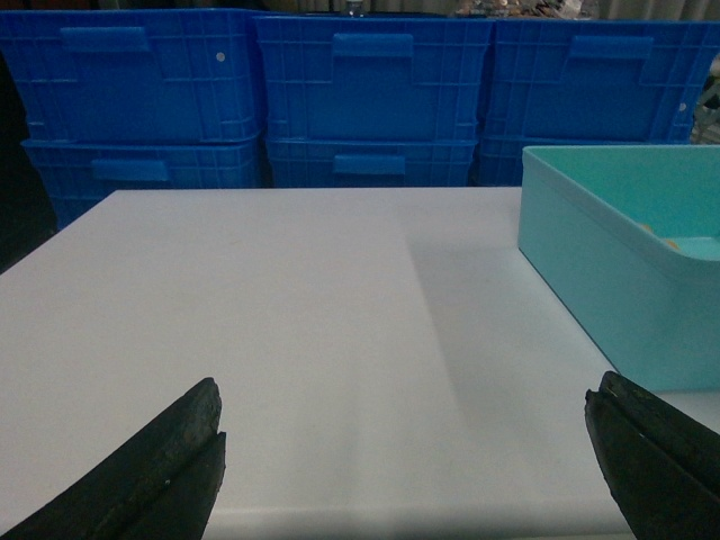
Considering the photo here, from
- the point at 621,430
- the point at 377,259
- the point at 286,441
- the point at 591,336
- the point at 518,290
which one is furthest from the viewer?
the point at 377,259

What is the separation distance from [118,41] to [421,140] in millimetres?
396

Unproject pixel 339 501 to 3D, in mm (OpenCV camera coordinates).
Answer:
(-16, 111, 226)

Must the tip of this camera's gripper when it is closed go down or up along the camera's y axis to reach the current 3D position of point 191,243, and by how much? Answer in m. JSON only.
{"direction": "up", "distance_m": 0.062}

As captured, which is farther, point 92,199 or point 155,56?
point 92,199

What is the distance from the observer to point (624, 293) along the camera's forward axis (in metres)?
0.287

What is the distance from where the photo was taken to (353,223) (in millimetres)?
525

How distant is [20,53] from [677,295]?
72.4 centimetres

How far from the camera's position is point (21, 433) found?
10.40 inches

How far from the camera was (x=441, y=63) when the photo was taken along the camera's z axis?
58.9 centimetres

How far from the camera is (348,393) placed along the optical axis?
29.1cm

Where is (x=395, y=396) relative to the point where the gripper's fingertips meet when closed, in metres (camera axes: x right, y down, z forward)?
(0.007, 0.052, 0.189)

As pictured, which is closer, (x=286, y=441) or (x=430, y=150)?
(x=286, y=441)

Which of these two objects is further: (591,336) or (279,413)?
(591,336)

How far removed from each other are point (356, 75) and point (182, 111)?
9.05 inches

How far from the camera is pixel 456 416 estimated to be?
27.4cm

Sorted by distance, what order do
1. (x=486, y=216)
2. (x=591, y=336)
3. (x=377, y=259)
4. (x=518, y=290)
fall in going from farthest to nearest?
(x=486, y=216) > (x=377, y=259) > (x=518, y=290) > (x=591, y=336)

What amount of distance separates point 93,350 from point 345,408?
19.5 centimetres

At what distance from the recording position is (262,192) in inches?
24.05

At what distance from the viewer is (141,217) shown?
0.537 metres

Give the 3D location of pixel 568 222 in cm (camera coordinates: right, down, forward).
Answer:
(15.4, -4.5, 35.3)

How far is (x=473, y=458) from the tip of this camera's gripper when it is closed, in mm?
172

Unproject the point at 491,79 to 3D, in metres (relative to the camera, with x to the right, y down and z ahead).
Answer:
(0.170, -0.285, 0.640)

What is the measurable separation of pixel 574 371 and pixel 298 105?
0.496 metres

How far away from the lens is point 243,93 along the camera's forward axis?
23.24 inches

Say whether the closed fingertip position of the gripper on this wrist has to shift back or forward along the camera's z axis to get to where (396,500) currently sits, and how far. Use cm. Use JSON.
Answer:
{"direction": "forward", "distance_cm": 12.7}

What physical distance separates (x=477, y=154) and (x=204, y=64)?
401mm
